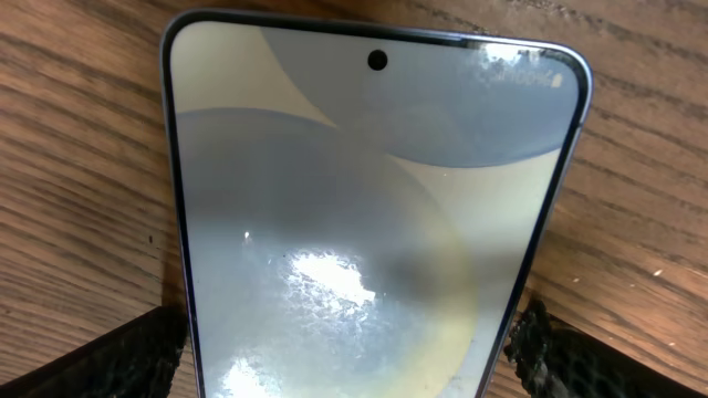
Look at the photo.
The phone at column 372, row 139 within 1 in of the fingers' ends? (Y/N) N
